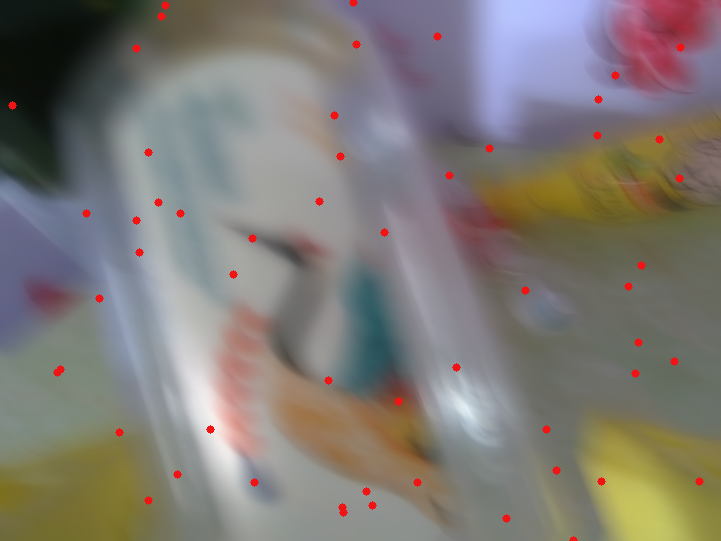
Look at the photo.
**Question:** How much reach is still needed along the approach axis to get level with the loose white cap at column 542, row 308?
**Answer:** Approx. 0.191 meters.

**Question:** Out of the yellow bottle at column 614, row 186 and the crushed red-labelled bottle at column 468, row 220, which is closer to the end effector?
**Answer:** The crushed red-labelled bottle.

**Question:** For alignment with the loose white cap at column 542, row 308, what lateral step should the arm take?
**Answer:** Right by 0.120 meters.

